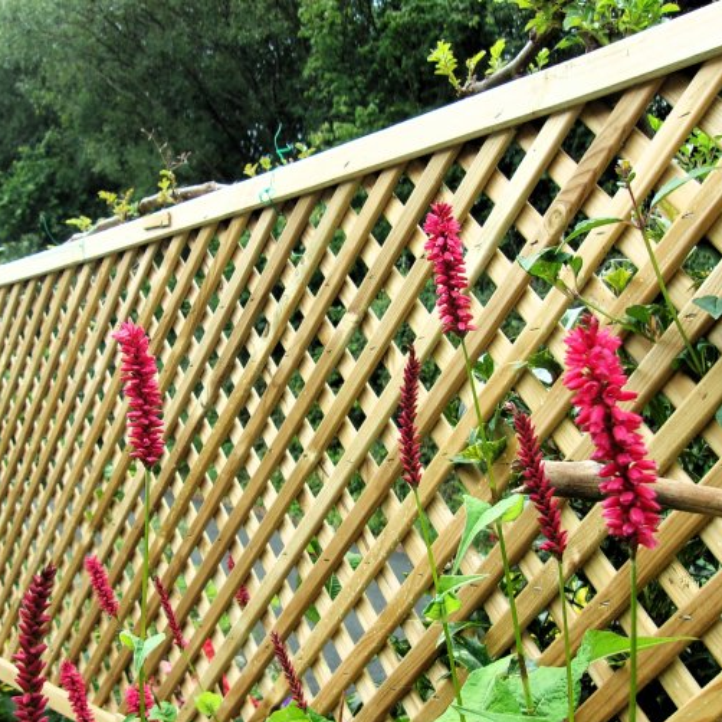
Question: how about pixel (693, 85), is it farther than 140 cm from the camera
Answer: no

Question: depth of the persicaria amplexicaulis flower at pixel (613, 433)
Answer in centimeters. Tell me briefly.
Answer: Approximately 53.4 cm.

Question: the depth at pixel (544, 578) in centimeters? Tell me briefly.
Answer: Pixel (544, 578) sits about 81.8 cm away.

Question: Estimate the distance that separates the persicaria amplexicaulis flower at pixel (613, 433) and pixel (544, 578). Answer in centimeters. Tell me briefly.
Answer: Approximately 30.2 cm.

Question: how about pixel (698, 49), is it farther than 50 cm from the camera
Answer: yes

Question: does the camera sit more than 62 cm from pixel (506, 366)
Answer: yes

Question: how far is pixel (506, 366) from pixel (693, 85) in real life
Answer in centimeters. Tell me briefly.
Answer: Roughly 23.4 cm.

